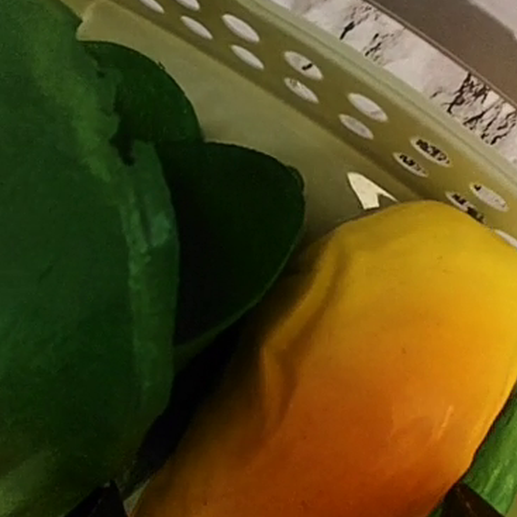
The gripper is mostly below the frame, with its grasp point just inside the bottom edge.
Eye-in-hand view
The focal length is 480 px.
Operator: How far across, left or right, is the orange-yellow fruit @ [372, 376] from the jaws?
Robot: 15 mm right
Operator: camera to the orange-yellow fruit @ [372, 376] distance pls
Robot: 77 mm
